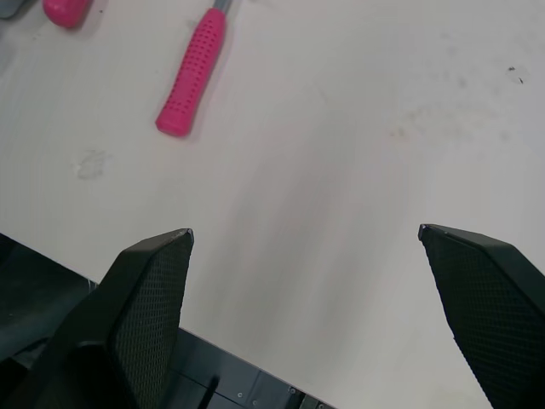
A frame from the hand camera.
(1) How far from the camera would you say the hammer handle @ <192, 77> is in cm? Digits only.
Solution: 24.1
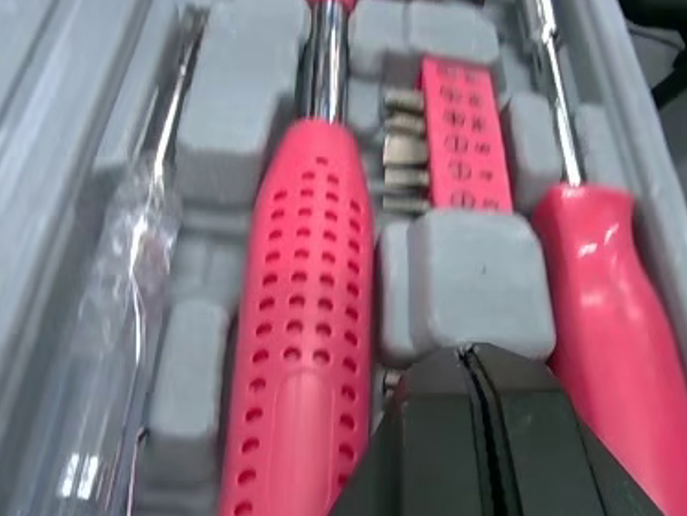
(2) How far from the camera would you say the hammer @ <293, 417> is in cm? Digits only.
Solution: 9.8
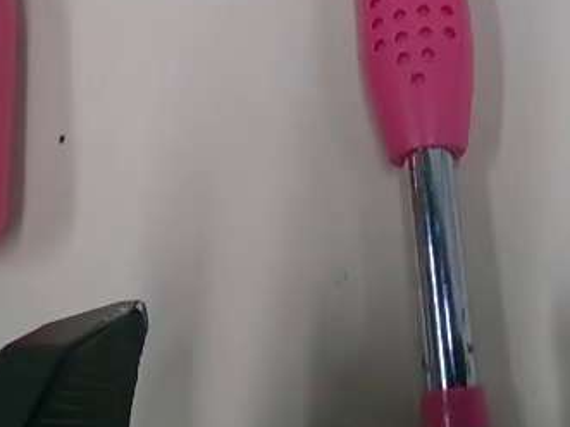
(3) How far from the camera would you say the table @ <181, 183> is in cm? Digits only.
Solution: 14.4
